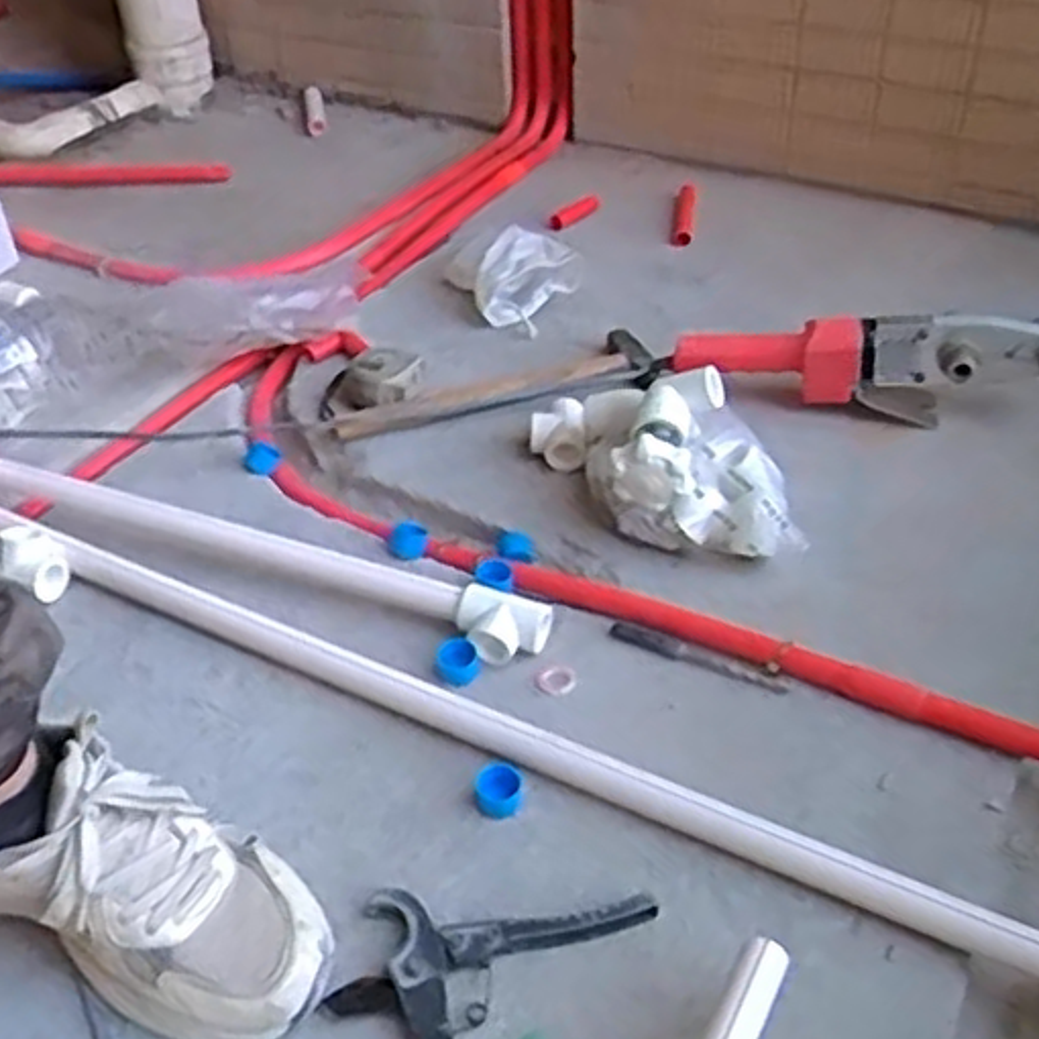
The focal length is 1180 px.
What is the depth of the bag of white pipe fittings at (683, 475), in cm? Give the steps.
Opposite edges: (531, 416), (804, 547)
Physical span ~ 24.5 cm
Span in the image = sqrt((804 - 531)**2 + (547 - 416)**2) = 303 px
Depth = focal length * physical span / span in the image = 1180 * 24.5 / 303 = 95.4 cm
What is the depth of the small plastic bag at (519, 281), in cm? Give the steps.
Opposite edges: (551, 236), (493, 327)
Physical span ~ 11.4 cm
Span in the image = sqrt((551 - 493)**2 + (327 - 236)**2) = 108 px
Depth = focal length * physical span / span in the image = 1180 * 11.4 / 108 = 124.6 cm
